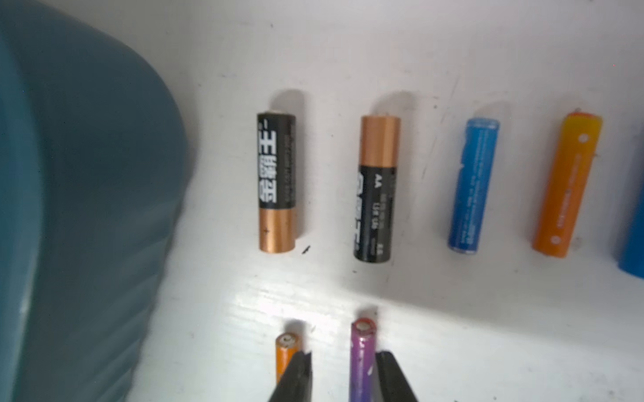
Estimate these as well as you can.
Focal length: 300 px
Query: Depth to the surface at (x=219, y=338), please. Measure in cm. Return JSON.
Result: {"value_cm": 13.8}
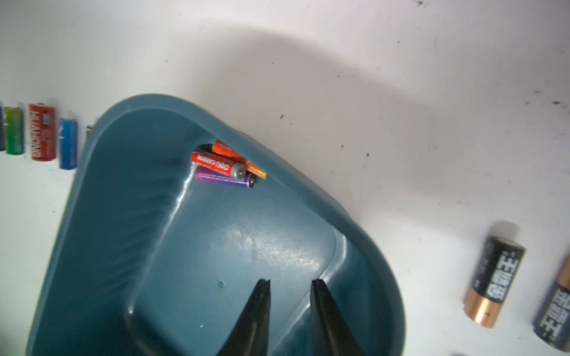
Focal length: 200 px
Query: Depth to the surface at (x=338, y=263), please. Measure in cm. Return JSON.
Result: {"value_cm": 14.1}
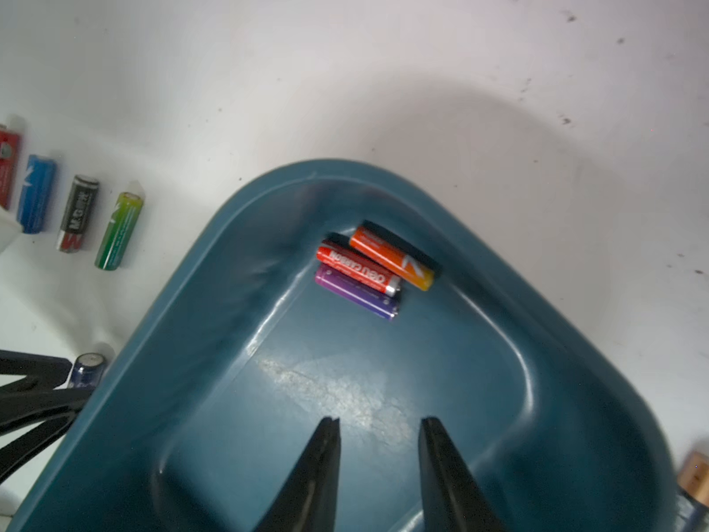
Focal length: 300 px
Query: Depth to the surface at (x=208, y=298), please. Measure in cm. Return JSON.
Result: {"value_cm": 12.2}
